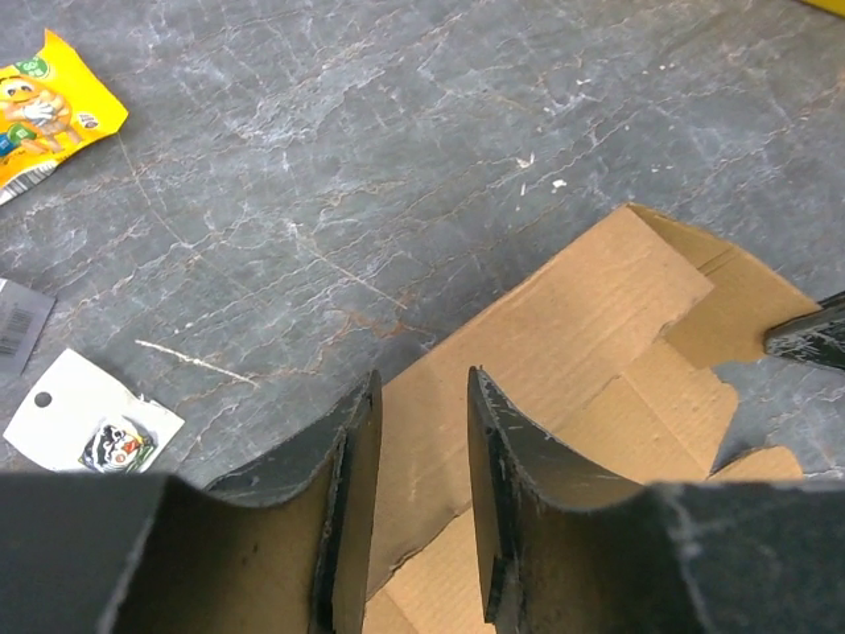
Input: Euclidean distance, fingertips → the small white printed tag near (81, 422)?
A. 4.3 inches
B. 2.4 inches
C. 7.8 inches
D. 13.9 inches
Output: C.
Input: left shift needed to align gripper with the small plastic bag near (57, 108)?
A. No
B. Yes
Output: B.
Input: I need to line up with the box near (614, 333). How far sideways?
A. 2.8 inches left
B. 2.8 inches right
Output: B.
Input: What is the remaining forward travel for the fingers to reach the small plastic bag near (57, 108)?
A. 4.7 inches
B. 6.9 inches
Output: B.
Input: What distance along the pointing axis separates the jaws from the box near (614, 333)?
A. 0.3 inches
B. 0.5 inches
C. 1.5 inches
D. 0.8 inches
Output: C.
